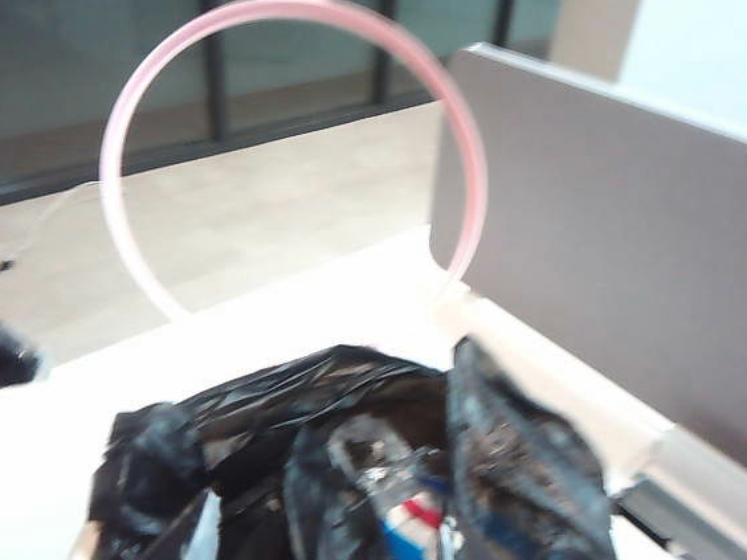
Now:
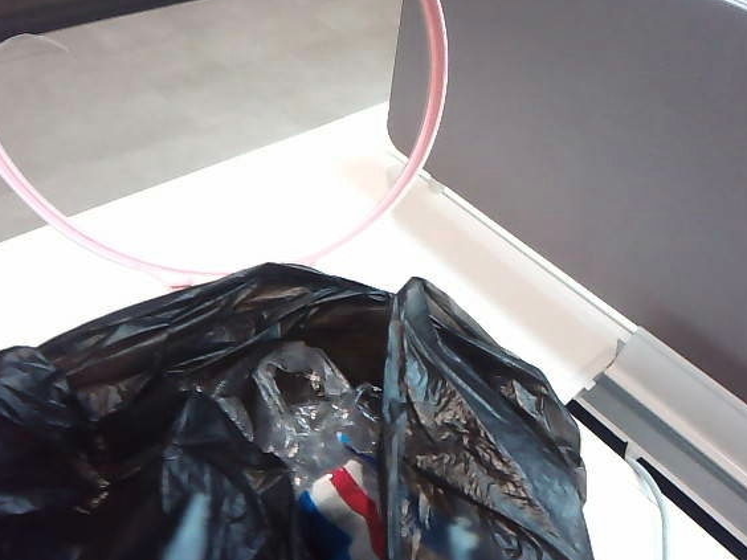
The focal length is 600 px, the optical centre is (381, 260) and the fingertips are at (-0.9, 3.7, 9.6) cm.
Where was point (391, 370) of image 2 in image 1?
[451, 401]
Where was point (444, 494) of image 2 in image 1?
[499, 496]
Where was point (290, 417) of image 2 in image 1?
[360, 476]
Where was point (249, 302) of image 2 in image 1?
[327, 377]
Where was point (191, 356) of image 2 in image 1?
[282, 420]
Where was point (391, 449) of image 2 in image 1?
[456, 455]
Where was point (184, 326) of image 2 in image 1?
[278, 394]
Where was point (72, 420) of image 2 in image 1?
[197, 463]
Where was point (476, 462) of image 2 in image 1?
[522, 470]
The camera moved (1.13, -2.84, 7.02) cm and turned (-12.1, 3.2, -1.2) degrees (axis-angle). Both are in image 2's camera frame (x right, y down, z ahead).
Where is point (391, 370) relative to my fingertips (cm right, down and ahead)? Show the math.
In image 1: (451, 401)
Lens distortion: small
Without the rotation = (451, 401) rotated by (12.1, -3.2, 1.2) degrees = (414, 272)
Shift in y = 272 − 370 = -98 px
Pixels from centre = 272 − 260 = 12 px
Depth = (focal length × move down − pixels from centre × move ahead) ÷ shift = (600 × (-2.84) − 12 × 7.02) ÷ (-98) = (-1704 − 84.24) ÷ (-98) = -1788.24 ÷ (-98) = 18.2 cm
Right of the camera = (x − centre x) × depth ÷ focal length = (391 − 381) × 18.2 ÷ 600 = 0.3 cm
Down from the camera = (y − centre y) × depth ÷ focal length = (370 − 260) × 18.2 ÷ 600 = 3.3 cm
Offset = (right, down, depth) − fingertips = (0.3, 3.3, 18.2) − (-0.9, 3.7, 9.6) = (1.2, -0.4, 8.6) cm
Between the fingers? no
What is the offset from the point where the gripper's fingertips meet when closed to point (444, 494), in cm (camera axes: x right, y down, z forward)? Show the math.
In image 1: (499, 496)
Lens distortion: small
Without the rotation = (499, 496) rotated by (12.1, -3.2, 1.2) degrees = (455, 359)
Shift in y = 359 − 494 = -135 px
Pixels from centre = 359 − 260 = 99 px
Depth = (focal length × move down − pixels from centre × move ahead) ÷ shift = (600 × (-2.84) − 99 × 7.02) ÷ (-135) = (-1704 − 694.98) ÷ (-135) = -2398.98 ÷ (-135) = 17.8 cm
Right of the camera = (x − centre x) × depth ÷ focal length = (444 − 381) × 17.8 ÷ 600 = 1.9 cm
Down from the camera = (y − centre y) × depth ÷ focal length = (494 − 260) × 17.8 ÷ 600 = 6.9 cm
Offset = (right, down, depth) − fingertips = (1.9, 6.9, 17.8) − (-0.9, 3.7, 9.6) = (2.8, 3.2, 8.2) cm
Between the fingers? no
